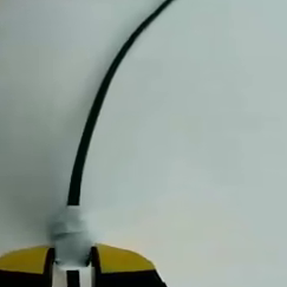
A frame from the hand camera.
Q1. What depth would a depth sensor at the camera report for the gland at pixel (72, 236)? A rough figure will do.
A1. 11 cm

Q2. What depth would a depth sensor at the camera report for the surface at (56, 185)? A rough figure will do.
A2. 14 cm

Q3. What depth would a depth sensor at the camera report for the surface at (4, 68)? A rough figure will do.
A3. 19 cm

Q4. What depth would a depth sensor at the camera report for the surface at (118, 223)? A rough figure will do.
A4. 14 cm

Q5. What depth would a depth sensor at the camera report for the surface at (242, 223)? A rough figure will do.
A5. 14 cm

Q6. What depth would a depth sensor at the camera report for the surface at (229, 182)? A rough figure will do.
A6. 15 cm

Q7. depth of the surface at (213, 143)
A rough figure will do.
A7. 17 cm

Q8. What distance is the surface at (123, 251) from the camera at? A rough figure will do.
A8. 10 cm

